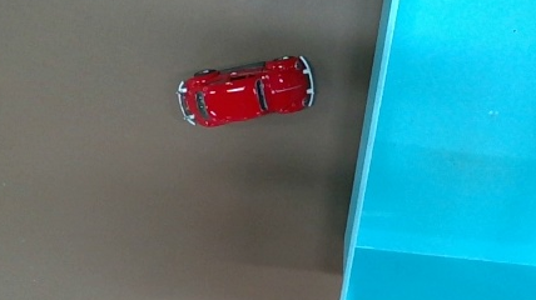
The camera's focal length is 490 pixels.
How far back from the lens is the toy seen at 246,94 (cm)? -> 40.0
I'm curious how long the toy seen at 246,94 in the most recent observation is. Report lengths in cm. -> 12.0
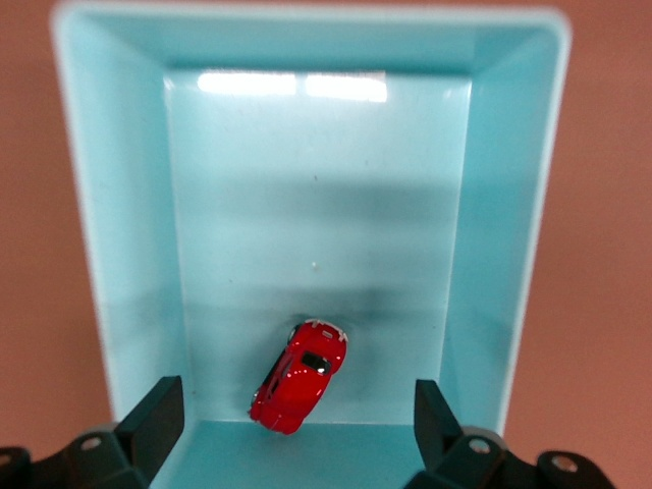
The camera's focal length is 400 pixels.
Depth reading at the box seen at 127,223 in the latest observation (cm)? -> 25.1
